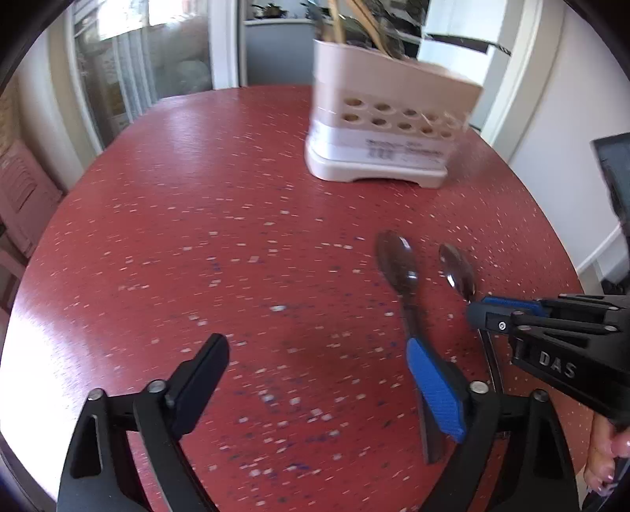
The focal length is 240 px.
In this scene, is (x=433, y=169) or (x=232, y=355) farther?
(x=433, y=169)

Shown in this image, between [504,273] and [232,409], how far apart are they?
0.252 meters

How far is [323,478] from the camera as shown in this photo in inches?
3.84

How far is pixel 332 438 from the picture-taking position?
0.367ft

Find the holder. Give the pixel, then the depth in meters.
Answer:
(386, 130), 0.182 meters

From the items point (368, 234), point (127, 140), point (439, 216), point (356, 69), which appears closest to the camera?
point (356, 69)

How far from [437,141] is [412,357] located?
0.659 feet

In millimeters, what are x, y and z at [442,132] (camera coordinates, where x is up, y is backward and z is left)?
(129, -183, -119)

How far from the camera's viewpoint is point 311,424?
0.116 m

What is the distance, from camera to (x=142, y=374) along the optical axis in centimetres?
11.7

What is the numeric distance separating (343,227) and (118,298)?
0.193 m

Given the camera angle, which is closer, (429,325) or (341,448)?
(341,448)

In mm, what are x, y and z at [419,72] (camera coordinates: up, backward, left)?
(150, -128, -78)

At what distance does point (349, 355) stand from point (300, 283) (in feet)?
0.189

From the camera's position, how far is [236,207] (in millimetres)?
199

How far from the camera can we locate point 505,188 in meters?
0.277

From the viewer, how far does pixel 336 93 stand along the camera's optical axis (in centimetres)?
15.3

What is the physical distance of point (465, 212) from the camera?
0.742 feet
